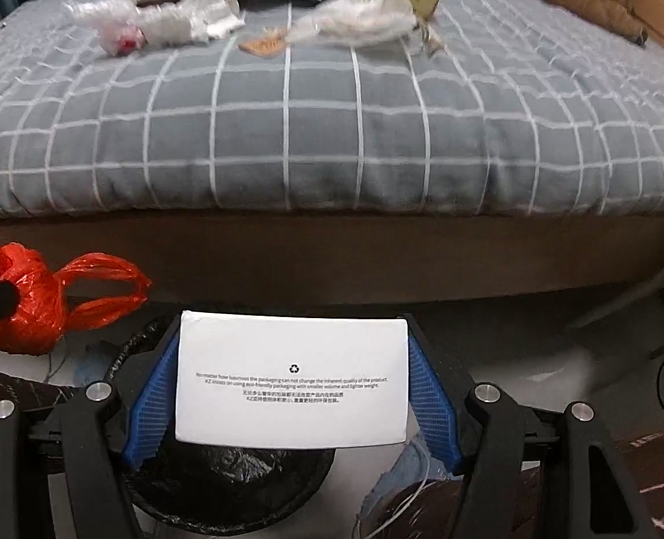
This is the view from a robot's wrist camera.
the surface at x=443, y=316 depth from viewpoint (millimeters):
685
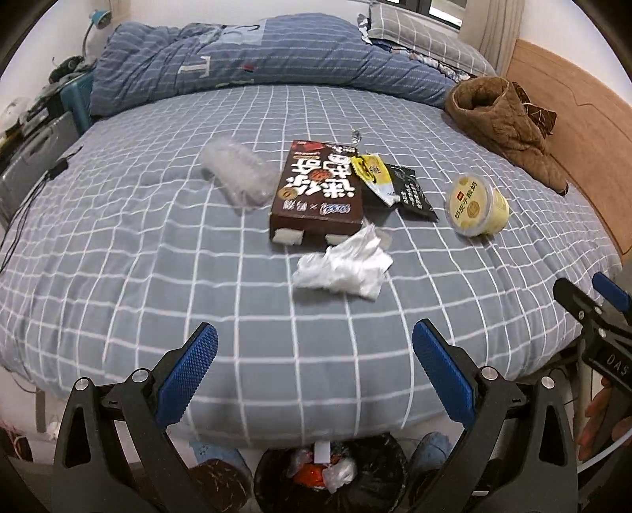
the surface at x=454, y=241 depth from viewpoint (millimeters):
281
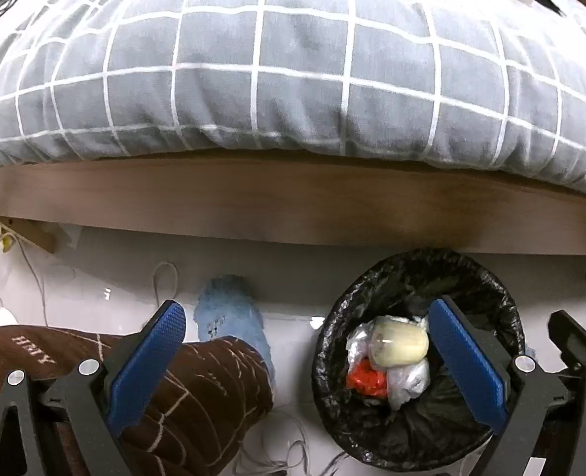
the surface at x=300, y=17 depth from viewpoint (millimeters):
127
